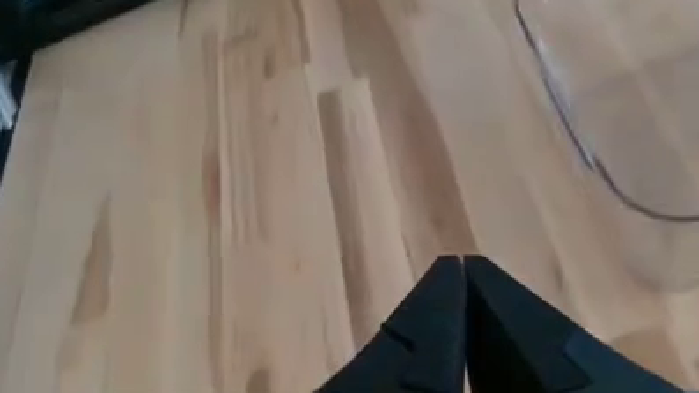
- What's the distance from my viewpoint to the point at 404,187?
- About 39.1 centimetres.
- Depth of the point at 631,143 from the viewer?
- About 34.1 centimetres.
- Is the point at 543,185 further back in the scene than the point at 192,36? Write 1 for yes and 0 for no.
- 0
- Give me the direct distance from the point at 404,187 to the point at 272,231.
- About 10.1 centimetres.
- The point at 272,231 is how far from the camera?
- About 41.7 centimetres.
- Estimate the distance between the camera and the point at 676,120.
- About 33.6 centimetres.
